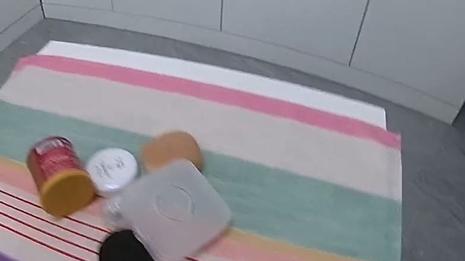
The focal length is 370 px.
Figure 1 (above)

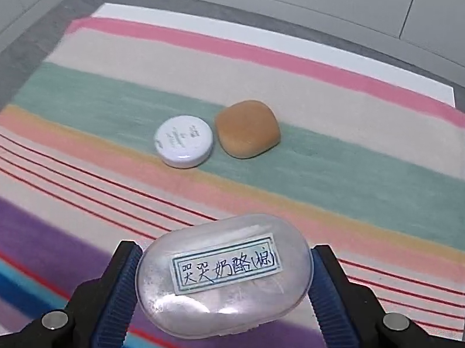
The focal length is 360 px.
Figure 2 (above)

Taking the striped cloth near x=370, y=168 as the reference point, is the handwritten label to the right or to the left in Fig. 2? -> Left.
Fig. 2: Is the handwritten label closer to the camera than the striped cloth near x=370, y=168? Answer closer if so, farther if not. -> Closer.
